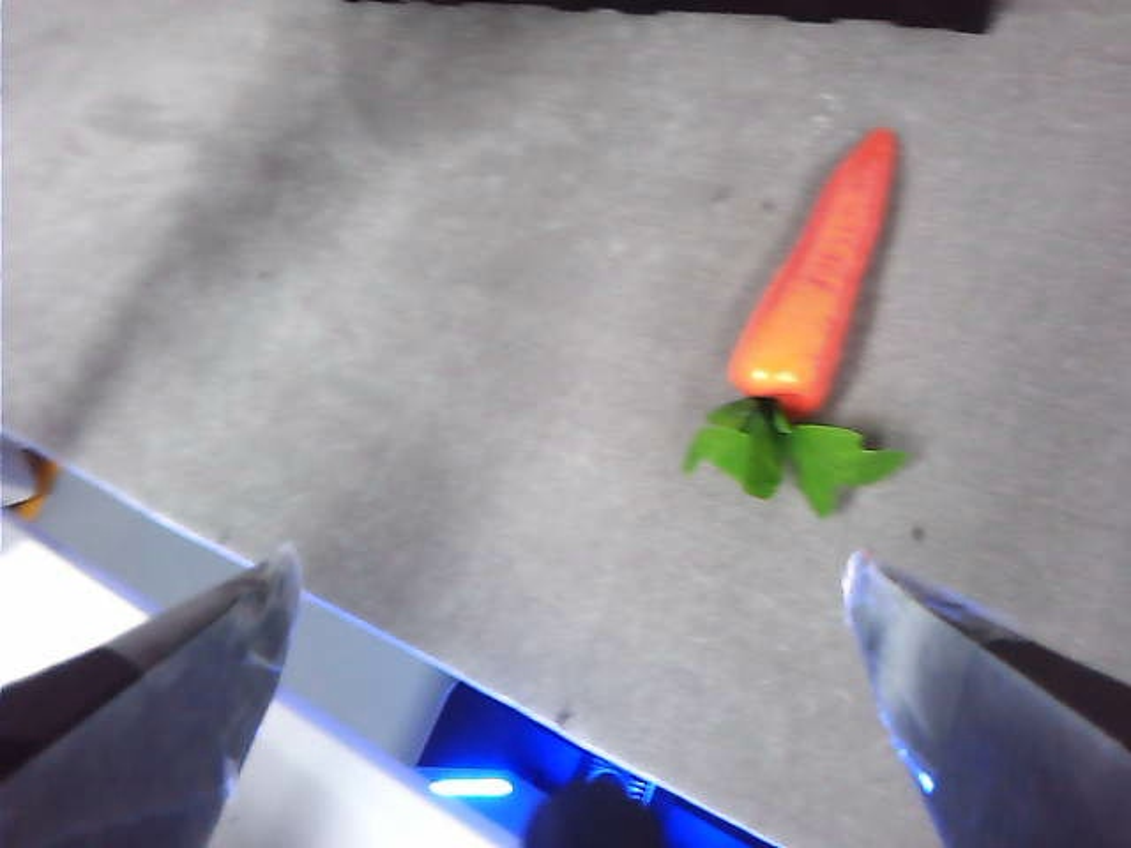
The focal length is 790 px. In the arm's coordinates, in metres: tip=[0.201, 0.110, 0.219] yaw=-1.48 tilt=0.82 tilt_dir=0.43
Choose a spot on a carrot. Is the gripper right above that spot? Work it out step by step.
Carrot: pixel (787, 352)
Going straight down, the gripper lands at: (751, 678)
Error right in the picture ≈ 0.029 m
Error up in the picture ≈ 0.121 m
Picture right, in the arm's axes = (cos(yaw), sin(yaw)) = (cos(-1.48), sin(-1.48)) = (0.091, -0.996)
Picture up, in the arm's axes = (-sin(yaw), cos(yaw)) = (0.996, 0.091)
Move = error right · picture right + error up · picture up = 0.029 · (0.091, -0.996) + 0.121 · (0.996, 0.091) = (0.123, -0.018) m
Target = tip + move = (0.201, 0.110) + (0.123, -0.018) = (0.324, 0.092) m
Length of the move = √(0.123² + (-0.018)²) = 0.124 m
Lined up (within 0.02 m)? 0.124 ≥ 0.02, so no
